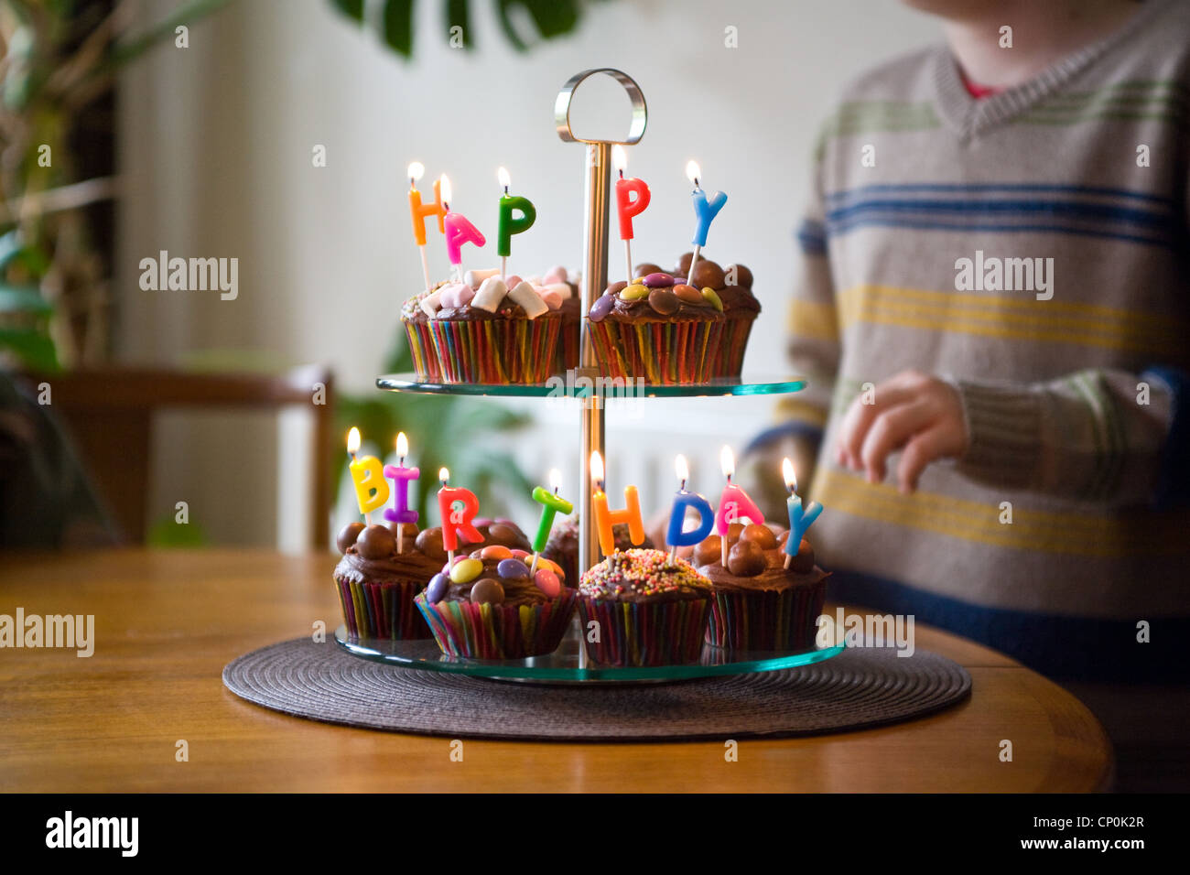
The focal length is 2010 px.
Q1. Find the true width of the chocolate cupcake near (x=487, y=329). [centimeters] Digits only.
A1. 8.0

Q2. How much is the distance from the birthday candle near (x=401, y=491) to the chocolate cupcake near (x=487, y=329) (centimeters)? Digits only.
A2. 9.3

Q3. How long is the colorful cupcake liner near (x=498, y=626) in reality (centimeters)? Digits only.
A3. 6.8

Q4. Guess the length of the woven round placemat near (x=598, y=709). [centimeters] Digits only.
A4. 36.9

